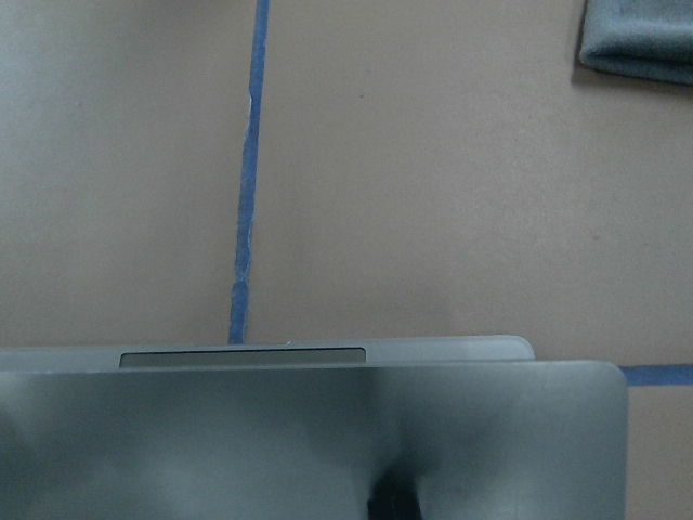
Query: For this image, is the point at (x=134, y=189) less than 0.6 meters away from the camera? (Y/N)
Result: Y
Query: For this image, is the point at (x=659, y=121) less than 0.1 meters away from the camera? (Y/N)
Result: N
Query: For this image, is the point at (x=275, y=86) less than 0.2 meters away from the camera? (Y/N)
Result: N
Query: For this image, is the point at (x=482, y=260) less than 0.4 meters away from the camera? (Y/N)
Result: Y
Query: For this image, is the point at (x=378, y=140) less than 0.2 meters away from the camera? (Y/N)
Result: N
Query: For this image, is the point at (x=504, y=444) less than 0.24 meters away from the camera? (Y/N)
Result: Y
